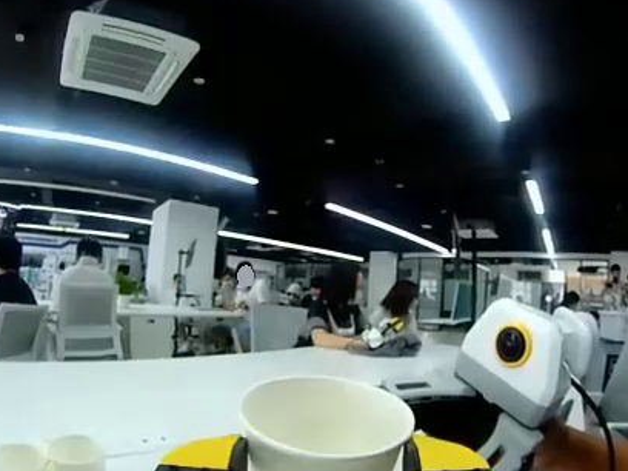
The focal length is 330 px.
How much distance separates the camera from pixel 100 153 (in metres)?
3.765

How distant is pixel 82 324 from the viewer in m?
1.825

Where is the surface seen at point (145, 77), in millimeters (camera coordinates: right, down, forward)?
(-1288, -1270, 2068)

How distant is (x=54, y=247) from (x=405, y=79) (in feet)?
19.787

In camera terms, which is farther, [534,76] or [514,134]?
[514,134]

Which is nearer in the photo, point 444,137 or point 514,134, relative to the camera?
point 514,134

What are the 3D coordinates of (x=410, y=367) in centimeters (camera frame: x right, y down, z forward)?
(36.2, 48.7, 111.3)

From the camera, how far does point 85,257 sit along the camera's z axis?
2.037m

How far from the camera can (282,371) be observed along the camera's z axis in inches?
38.52

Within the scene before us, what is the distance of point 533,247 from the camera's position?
15.686 feet

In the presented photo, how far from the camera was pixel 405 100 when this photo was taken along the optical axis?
260.7 centimetres

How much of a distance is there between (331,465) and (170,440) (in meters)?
0.499

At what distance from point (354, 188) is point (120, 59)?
11.588 feet

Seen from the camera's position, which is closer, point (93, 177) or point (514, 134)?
point (514, 134)

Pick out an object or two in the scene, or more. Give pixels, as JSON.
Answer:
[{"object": "table", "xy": [28, 407]}]

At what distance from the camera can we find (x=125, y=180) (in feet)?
15.644

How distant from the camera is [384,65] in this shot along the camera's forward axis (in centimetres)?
219.6

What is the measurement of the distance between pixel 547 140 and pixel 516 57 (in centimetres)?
130.6
